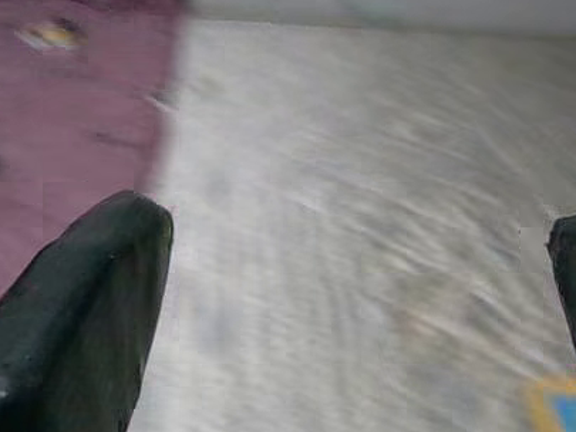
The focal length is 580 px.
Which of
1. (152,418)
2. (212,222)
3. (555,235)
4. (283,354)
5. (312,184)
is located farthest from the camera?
(312,184)

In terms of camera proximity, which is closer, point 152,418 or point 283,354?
point 152,418

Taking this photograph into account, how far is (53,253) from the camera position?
0.256 feet

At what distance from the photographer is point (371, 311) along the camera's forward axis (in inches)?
23.88

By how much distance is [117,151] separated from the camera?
0.775 metres

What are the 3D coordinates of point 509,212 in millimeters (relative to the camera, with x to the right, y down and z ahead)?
(299, -5, 775)

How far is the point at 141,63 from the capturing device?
0.998 m

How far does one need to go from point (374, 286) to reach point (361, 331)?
69 millimetres

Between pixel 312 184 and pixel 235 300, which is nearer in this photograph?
pixel 235 300

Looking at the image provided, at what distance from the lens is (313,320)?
0.591 meters

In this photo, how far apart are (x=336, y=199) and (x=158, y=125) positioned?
291 millimetres

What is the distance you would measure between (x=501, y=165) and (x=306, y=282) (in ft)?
1.376

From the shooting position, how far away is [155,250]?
0.095 m

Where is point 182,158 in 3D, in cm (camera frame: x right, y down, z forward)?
(-14.7, -8.1, 82.0)

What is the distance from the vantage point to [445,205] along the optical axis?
776 millimetres

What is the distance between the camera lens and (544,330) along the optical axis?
601mm

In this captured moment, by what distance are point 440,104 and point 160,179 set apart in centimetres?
54.0

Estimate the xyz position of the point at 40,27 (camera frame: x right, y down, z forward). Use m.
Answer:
(-0.448, -0.342, 1.068)

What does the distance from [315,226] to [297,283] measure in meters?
0.107

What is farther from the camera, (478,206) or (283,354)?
(478,206)

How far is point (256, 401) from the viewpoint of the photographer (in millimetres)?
510

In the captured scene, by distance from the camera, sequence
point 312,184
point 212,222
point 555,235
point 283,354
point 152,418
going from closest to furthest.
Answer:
1. point 555,235
2. point 152,418
3. point 283,354
4. point 212,222
5. point 312,184

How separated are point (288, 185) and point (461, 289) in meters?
0.269
